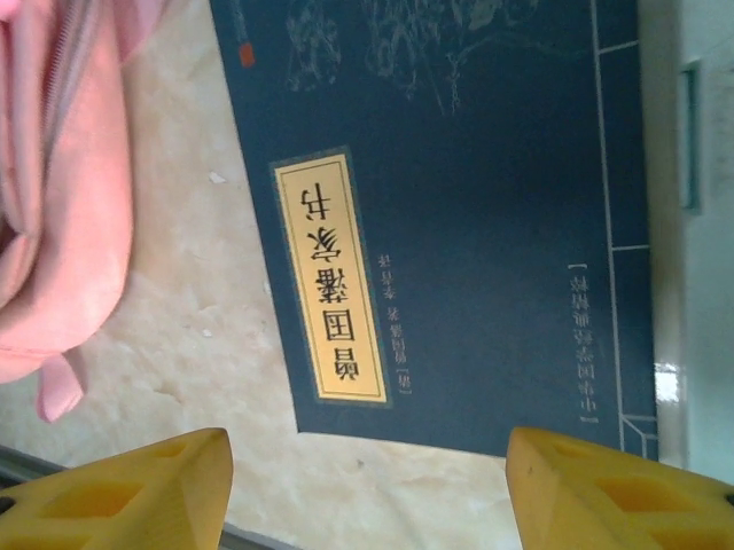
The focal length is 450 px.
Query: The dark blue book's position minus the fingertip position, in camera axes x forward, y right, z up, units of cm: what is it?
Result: 4.0, 2.2, 7.4
